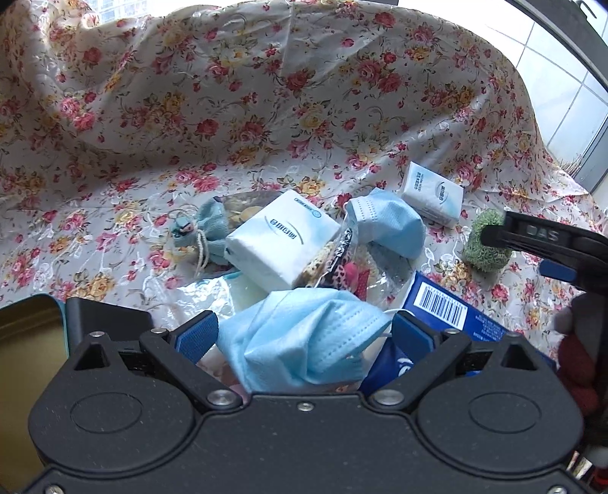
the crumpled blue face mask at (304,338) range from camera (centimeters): 11.0
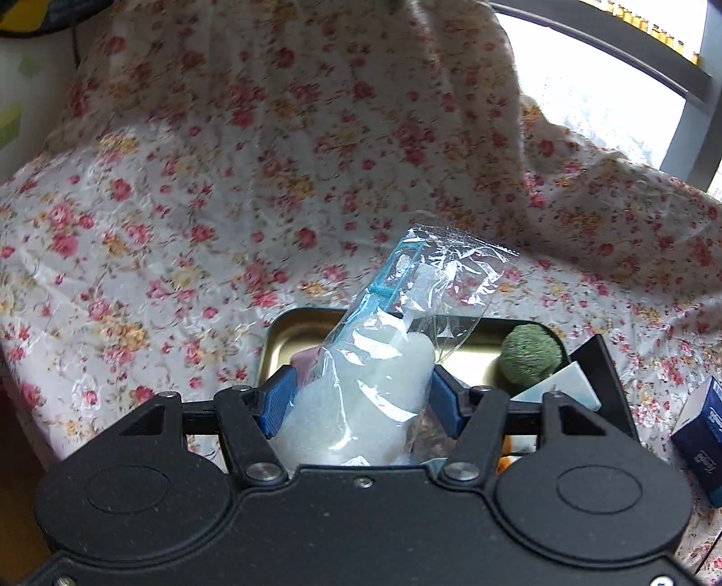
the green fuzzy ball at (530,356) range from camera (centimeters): 28.1
